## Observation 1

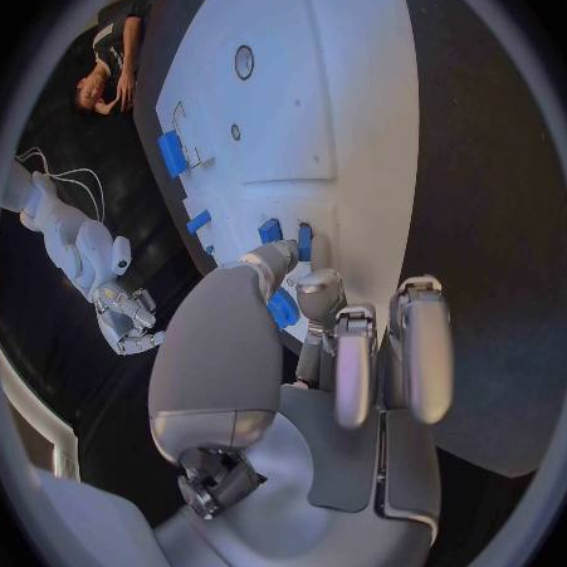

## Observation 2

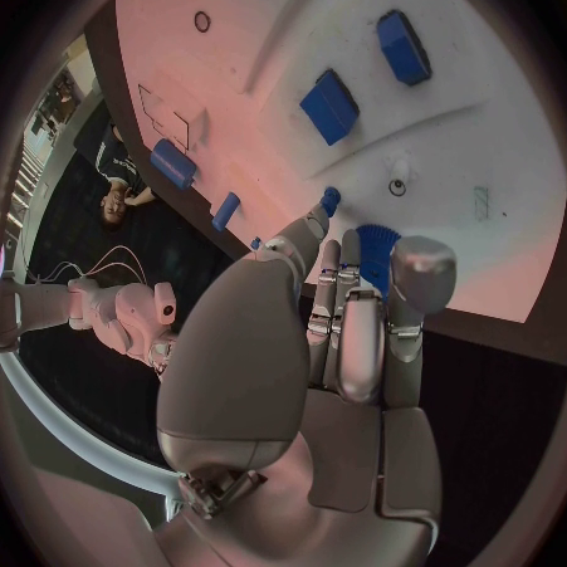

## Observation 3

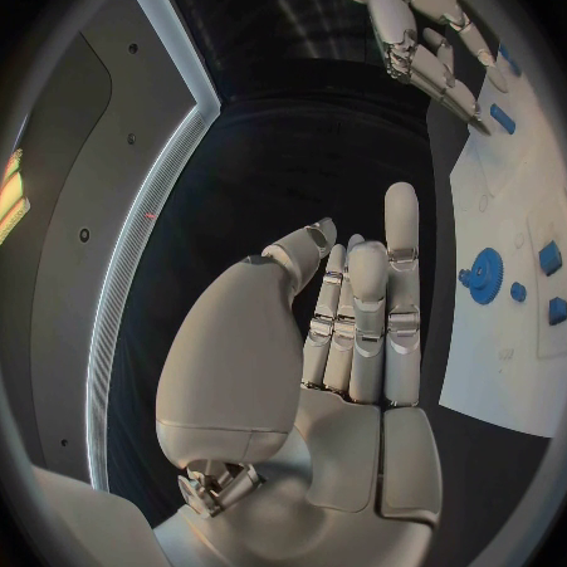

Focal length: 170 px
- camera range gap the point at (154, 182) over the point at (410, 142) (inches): 26.1
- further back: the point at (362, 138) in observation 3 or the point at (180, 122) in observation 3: point at (180, 122) in observation 3
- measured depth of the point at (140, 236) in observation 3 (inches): 49.6
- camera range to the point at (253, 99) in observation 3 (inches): 53.6
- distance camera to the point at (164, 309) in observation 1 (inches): 42.6
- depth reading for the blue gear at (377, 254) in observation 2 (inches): 4.7
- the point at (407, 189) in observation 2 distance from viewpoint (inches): 3.1
